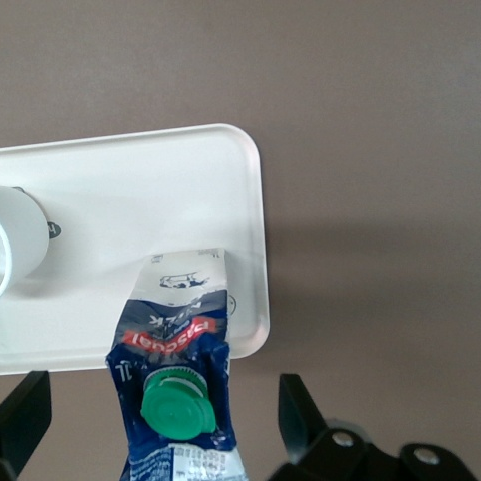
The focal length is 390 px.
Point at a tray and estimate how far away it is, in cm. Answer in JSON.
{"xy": [123, 199], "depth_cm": 35.9}
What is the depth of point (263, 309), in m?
0.375
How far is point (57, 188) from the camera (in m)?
0.359
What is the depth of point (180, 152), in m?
0.347
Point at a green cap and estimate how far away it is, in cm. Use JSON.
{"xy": [176, 410], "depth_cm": 17.6}
